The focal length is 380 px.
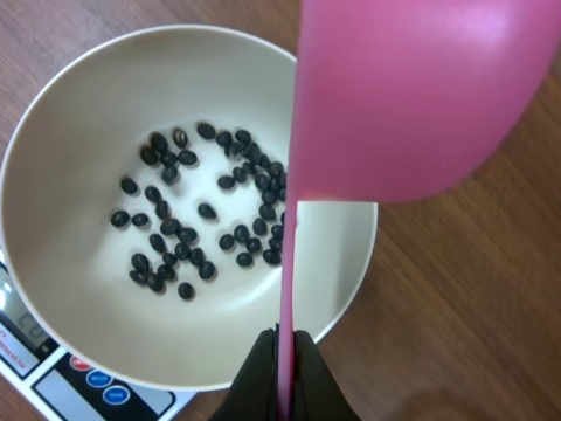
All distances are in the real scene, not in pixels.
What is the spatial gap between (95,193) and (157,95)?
0.06 metres

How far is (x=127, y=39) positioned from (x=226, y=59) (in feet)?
0.16

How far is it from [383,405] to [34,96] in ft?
1.09

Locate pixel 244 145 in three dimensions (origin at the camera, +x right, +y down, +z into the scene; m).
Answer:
(-0.022, -0.041, 0.237)

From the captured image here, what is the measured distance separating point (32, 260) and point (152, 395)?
11.6 centimetres

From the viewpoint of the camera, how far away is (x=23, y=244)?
0.16 m

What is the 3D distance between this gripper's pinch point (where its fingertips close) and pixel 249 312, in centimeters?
13.0

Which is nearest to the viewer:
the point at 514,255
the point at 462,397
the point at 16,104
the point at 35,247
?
the point at 35,247

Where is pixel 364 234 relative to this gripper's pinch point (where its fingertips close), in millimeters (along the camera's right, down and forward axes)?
(40, -23, 92)

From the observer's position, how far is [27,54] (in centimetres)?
26.6

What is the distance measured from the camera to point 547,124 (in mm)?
334

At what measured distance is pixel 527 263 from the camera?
0.31 metres

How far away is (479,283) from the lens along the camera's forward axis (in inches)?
11.88

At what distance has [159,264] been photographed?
8.76 inches

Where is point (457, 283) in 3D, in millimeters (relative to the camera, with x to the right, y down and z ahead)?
(141, 58, 299)

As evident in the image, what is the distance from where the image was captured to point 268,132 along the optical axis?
235 mm

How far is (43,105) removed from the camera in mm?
165

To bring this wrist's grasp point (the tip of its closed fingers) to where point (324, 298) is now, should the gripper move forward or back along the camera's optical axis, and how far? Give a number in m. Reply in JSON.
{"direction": "forward", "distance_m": 0.095}

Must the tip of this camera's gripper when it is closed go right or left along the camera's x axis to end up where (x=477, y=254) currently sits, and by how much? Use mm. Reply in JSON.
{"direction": "right", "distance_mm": 159}

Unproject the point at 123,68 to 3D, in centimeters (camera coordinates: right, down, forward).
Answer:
(-7.6, -6.9, 18.4)

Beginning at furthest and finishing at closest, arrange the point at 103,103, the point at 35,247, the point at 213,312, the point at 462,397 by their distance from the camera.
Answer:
the point at 462,397, the point at 213,312, the point at 103,103, the point at 35,247

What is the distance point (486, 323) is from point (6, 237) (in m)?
0.32

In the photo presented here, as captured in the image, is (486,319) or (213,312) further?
(486,319)

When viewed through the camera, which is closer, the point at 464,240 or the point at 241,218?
the point at 241,218

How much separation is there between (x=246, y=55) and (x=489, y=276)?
255 mm

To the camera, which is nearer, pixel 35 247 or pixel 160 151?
pixel 35 247

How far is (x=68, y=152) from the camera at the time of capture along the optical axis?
0.19 metres
